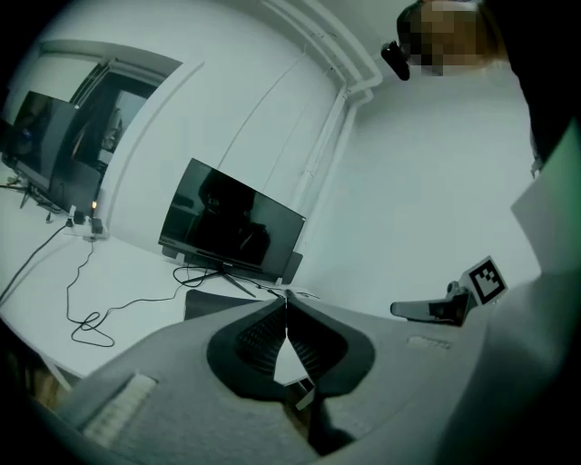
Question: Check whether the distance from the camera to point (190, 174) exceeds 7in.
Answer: yes

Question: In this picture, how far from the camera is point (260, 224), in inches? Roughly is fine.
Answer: Its depth is about 25in.

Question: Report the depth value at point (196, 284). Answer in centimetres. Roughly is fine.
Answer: It's about 49cm away.

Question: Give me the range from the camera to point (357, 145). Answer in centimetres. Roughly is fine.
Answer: The depth is 127cm.

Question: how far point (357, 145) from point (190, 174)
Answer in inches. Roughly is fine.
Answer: About 61in apart.

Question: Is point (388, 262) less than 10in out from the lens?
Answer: no

